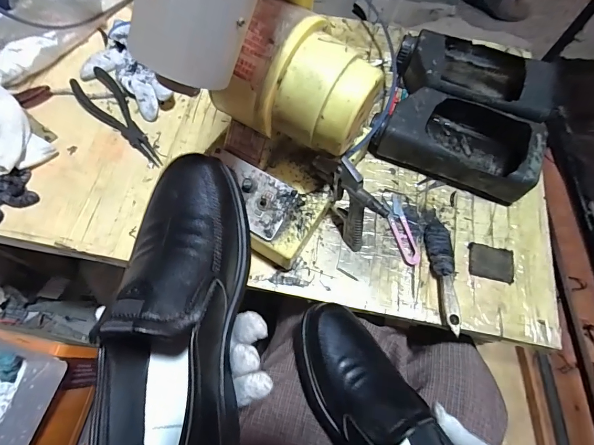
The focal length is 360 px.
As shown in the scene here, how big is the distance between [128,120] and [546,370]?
0.962 m

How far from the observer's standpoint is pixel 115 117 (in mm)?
529

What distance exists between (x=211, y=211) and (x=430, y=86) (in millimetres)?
398

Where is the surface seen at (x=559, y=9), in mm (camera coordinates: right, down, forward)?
(1061, -862, 1446)

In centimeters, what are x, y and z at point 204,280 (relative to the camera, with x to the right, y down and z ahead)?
(-6.4, 4.0, 24.5)

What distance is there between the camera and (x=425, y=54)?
529 millimetres

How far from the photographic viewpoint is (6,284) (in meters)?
0.871

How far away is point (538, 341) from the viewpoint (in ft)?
1.407

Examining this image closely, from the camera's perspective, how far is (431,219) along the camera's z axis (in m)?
0.491

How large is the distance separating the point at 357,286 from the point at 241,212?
20.7 cm

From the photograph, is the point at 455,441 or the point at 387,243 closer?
the point at 455,441

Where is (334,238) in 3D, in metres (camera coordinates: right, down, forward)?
(0.050, 0.021, 0.473)

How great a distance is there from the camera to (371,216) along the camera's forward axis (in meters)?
0.490

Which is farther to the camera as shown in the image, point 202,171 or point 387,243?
point 387,243

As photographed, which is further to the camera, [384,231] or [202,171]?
[384,231]

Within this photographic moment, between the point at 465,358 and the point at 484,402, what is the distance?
53 millimetres

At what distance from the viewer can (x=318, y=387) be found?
0.377m

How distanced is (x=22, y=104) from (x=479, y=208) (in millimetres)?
671

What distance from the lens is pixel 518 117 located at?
49.3cm

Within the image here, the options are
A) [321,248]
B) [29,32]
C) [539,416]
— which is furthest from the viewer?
[539,416]

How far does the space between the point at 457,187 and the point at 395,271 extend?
17.2 centimetres

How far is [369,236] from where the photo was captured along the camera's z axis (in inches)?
18.79

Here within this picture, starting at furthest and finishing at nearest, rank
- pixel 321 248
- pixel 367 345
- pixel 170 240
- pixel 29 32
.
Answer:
pixel 29 32 → pixel 321 248 → pixel 367 345 → pixel 170 240
